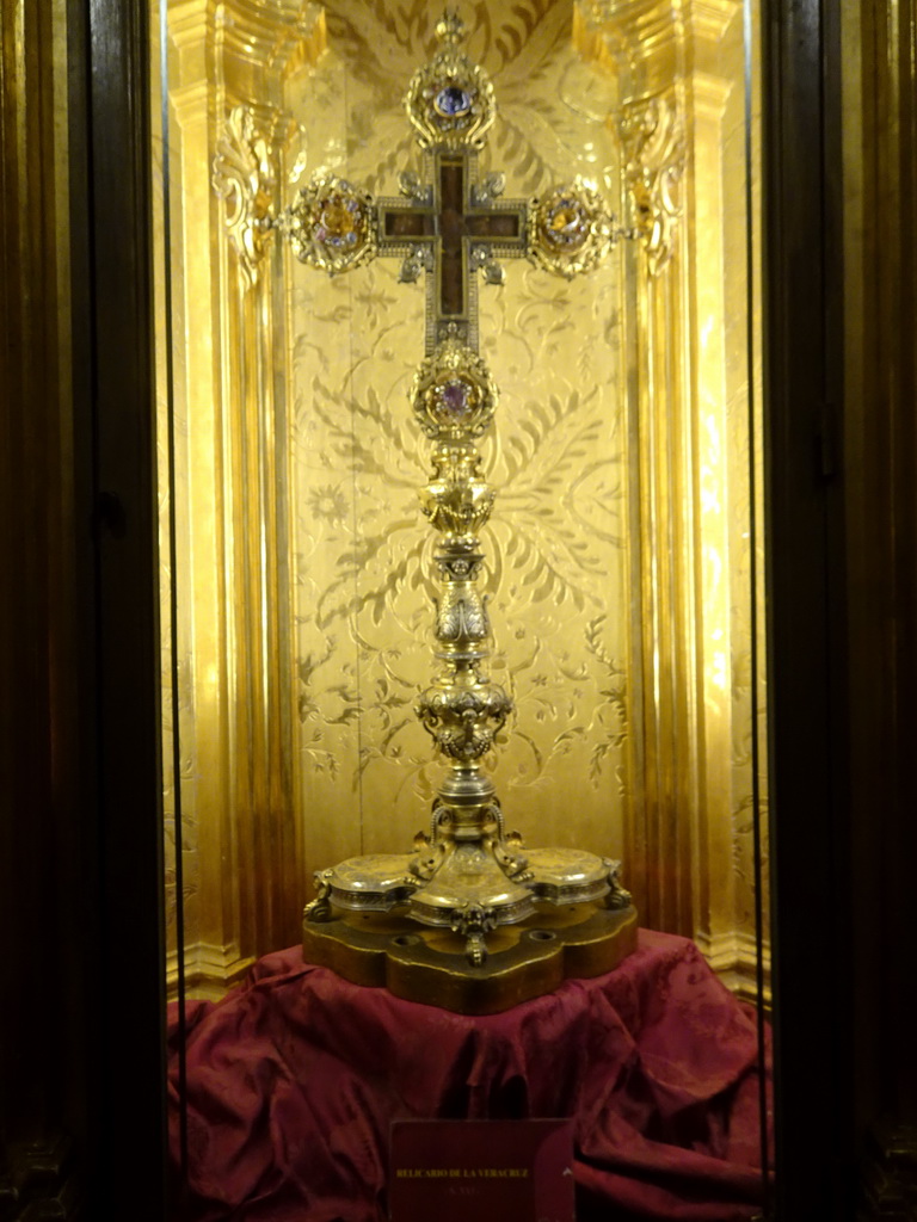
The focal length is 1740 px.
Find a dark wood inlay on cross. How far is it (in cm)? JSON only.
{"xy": [453, 230], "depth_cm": 126.0}
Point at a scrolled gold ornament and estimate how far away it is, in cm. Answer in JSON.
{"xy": [332, 224], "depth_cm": 124.7}
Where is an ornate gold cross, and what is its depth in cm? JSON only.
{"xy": [460, 504], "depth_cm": 126.4}
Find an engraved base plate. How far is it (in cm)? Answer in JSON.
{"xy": [450, 968], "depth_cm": 118.0}
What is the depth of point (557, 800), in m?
1.391
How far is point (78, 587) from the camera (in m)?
0.994
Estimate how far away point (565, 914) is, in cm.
127.0
